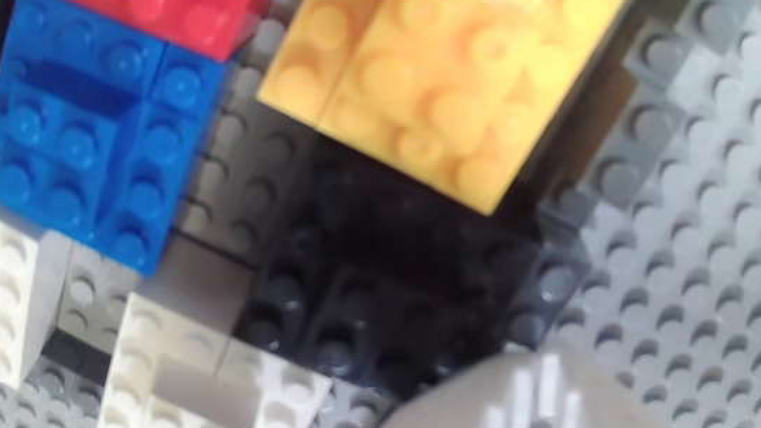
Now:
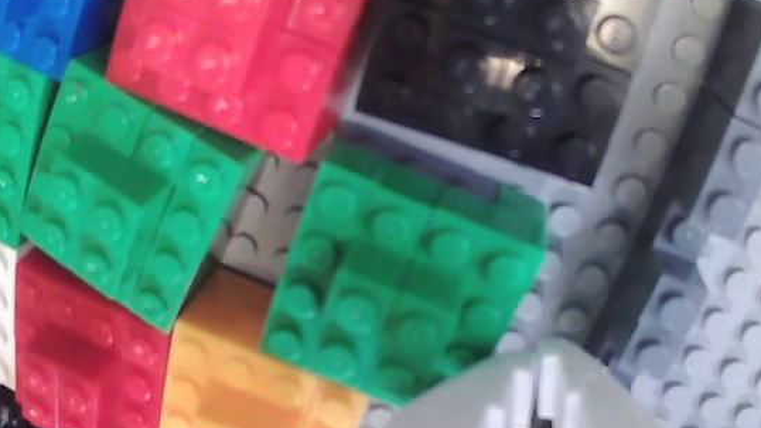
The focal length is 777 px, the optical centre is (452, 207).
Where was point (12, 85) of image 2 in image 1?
out of view
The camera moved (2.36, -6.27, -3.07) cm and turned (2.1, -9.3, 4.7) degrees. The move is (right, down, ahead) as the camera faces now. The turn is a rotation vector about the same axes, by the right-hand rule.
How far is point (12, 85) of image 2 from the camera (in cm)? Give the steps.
In image 1: out of view, so can't triangulate
Depth by eye ~ 9.5 cm
